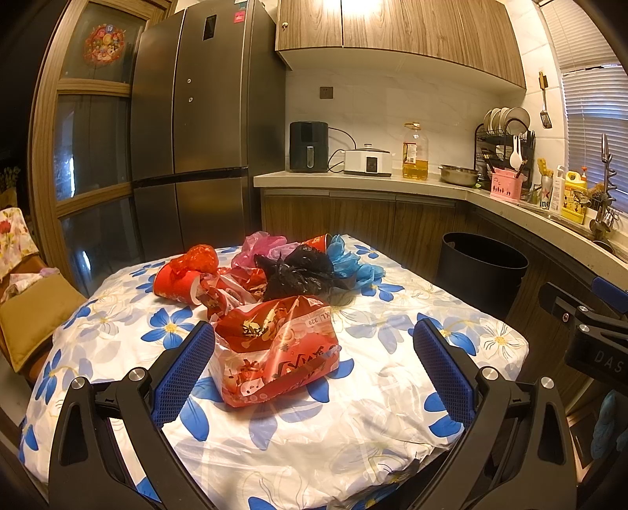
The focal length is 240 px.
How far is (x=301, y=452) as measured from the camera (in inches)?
6.37

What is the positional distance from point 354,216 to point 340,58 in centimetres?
99.9

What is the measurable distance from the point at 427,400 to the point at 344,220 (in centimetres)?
91.6

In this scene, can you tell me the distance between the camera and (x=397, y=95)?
126.7cm

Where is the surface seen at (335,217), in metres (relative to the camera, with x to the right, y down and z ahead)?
(0.104, -0.174, 1.080)

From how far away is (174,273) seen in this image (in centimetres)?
35.2

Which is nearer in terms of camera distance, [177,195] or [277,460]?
[277,460]

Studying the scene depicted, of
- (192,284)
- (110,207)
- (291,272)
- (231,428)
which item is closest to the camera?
(231,428)

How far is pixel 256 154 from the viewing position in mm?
1042

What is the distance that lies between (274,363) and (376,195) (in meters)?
0.945

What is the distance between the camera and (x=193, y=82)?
0.780 metres

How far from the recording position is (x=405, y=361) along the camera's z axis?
0.906 ft

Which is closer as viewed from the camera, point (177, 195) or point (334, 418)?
point (334, 418)

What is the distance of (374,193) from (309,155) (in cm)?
45.4

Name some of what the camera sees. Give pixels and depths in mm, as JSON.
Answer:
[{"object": "black plastic bag", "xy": [304, 275], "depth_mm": 318}, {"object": "red printed bag", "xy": [277, 351], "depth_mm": 209}, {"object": "counter", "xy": [366, 182], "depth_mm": 987}, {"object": "red paper cup", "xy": [175, 285], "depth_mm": 344}]

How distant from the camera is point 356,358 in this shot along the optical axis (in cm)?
28.3

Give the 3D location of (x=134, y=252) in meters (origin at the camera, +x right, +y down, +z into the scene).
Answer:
(-1.086, -0.025, 1.192)

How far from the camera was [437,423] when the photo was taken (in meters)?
0.196
